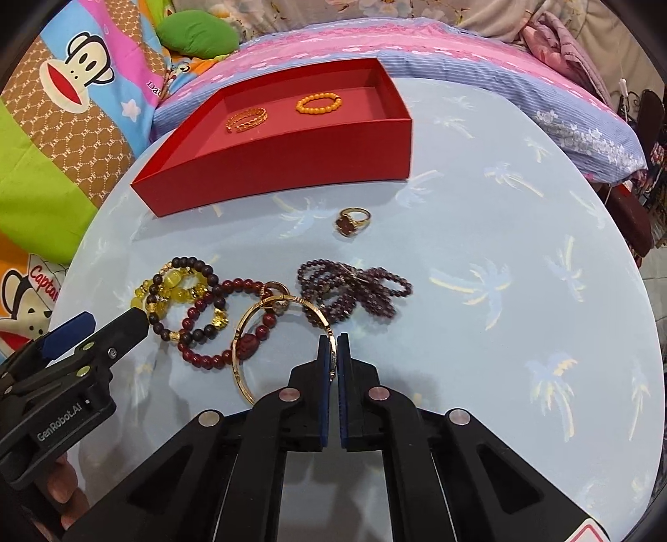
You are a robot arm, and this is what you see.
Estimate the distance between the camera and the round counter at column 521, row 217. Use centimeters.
14.8 centimetres
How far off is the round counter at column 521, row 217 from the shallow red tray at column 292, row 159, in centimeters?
17.0 centimetres
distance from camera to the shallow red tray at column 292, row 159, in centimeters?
16.3 centimetres
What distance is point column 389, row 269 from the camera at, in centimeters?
14.5 centimetres
